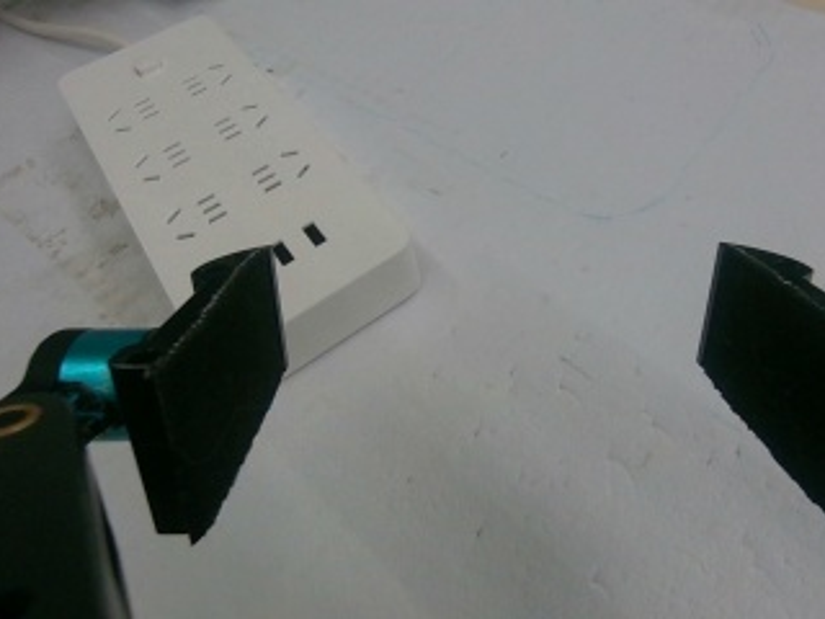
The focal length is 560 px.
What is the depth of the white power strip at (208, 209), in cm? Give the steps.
True size ≈ 9.0 cm
Edges: (150, 260), (311, 122)
Size in pixels = √((311 − 150)² + (260 − 122)²) = 212 px
Depth = focal length × true size / size in pixels = 560 × 9.0 / 212 = 23.8 cm
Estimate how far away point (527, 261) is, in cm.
23.4
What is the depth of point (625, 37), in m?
0.312
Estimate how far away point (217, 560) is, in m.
0.181
